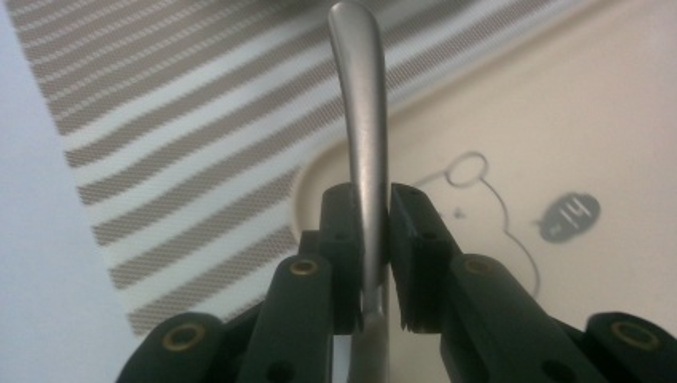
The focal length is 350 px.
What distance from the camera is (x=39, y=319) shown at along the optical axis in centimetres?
15.4

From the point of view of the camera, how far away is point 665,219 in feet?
0.515

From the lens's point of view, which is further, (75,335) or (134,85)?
(134,85)

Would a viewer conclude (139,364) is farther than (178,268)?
No

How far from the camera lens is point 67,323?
0.153m

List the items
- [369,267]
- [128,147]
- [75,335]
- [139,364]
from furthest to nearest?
[128,147] → [75,335] → [369,267] → [139,364]

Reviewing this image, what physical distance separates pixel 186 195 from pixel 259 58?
8.2 cm

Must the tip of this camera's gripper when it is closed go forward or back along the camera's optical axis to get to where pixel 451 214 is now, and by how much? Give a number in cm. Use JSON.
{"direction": "forward", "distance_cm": 4.8}

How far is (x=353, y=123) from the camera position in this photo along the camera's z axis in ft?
0.310

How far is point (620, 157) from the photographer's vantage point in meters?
0.164

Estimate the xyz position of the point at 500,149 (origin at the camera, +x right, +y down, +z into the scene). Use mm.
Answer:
(79, -20, 167)

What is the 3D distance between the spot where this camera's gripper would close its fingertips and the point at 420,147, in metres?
0.069

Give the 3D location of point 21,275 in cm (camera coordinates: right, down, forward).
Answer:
(-14.6, 3.9, 15.9)

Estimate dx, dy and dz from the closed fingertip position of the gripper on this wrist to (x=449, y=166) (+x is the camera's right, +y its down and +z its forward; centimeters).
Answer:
(4.3, -1.8, 5.3)

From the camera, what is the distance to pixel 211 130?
17.6cm

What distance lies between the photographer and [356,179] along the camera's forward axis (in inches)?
3.60

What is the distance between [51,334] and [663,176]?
0.949 feet

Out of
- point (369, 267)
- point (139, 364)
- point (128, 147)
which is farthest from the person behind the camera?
point (128, 147)

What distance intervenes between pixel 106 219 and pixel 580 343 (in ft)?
0.612

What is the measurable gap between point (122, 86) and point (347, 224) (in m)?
0.168

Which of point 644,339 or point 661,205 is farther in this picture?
point 661,205

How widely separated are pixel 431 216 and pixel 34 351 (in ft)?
0.596

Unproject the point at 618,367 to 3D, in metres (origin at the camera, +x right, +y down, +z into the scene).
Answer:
(0.042, 0.026, 0.051)

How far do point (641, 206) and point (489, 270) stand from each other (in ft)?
0.464

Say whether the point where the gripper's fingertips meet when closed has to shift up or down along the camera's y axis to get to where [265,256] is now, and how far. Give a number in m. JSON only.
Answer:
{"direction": "down", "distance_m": 0.024}

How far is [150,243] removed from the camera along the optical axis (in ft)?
0.530

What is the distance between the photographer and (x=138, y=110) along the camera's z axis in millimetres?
180
